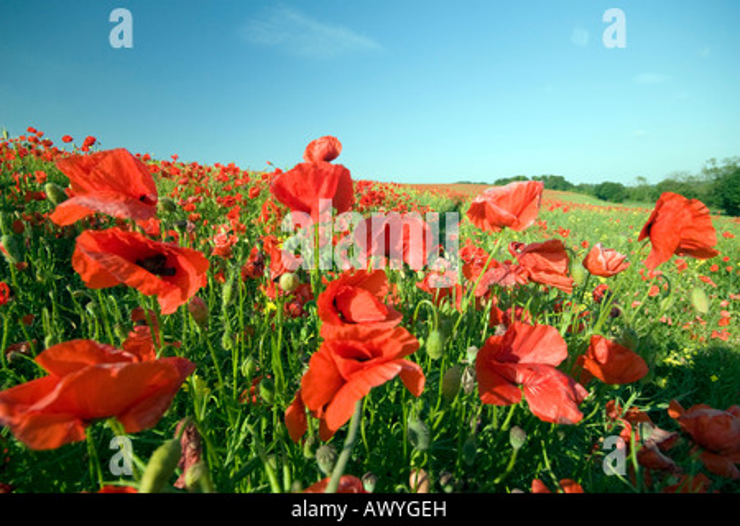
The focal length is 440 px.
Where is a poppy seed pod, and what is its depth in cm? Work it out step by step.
Pixel: (160, 467)
Edges: (145, 492), (176, 439)
Apparent size = sqrt((176 - 145)**2 + (492 - 439)**2) = 61 px
Physical size ~ 2.3 cm
Distance from the camera = focal length * physical size / apparent size = 440 * 2.3 / 61 = 16.6 cm
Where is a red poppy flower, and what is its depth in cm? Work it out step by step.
Pixel: (140, 265)
Edges: (74, 250), (206, 281)
Apparent size = sqrt((206 - 74)**2 + (281 - 250)**2) = 136 px
Physical size ~ 7.2 cm
Distance from the camera = focal length * physical size / apparent size = 440 * 7.2 / 136 = 23.3 cm
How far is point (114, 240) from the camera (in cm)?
23.3
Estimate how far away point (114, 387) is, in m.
0.17
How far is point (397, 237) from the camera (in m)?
0.32
